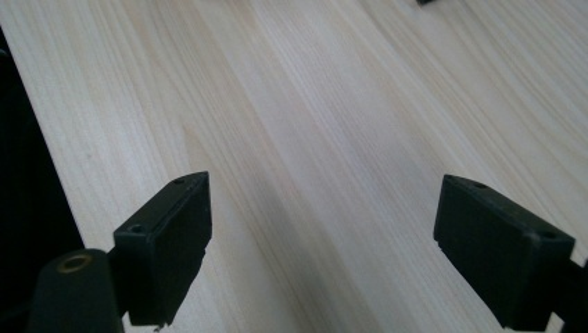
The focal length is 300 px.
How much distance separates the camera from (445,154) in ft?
0.57

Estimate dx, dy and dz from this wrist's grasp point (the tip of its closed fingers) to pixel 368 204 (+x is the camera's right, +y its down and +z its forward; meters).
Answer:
(0.031, 0.014, 0.050)

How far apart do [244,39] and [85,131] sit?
0.10 metres

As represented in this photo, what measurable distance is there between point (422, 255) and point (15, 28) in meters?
0.26

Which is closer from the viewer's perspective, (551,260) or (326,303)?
(551,260)

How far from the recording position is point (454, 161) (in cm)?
17.3

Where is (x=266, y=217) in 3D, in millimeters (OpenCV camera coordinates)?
(-14, 26, 157)

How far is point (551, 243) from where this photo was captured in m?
0.06

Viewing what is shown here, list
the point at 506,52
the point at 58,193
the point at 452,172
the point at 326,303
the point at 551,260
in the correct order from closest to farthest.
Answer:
the point at 551,260 → the point at 326,303 → the point at 452,172 → the point at 506,52 → the point at 58,193

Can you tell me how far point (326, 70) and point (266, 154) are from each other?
65 millimetres

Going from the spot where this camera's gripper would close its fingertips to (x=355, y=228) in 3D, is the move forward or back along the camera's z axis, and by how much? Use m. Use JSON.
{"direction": "forward", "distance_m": 0.046}

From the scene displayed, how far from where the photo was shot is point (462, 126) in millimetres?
179

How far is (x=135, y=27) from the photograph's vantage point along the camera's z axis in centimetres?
18.2

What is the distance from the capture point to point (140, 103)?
169 millimetres

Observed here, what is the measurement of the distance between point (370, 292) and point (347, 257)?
0.02 meters

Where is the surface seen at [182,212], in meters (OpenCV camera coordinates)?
(-0.028, 0.012, 0.076)

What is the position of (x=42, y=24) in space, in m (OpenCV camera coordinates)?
(-0.149, -0.084, 0.178)

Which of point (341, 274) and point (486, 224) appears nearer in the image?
point (486, 224)

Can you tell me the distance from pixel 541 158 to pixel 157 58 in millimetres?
235

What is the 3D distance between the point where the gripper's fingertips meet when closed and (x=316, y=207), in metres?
0.05

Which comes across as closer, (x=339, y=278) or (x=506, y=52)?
(x=339, y=278)

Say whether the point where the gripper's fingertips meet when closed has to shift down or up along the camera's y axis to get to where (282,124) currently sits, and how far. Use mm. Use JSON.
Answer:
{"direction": "up", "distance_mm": 30}

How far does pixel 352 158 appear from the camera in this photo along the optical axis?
16.8 cm

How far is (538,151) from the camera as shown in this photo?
17.8 centimetres

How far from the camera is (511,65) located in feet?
0.63

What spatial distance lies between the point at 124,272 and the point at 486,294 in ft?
0.28

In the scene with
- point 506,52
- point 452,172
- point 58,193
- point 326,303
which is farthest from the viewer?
point 58,193
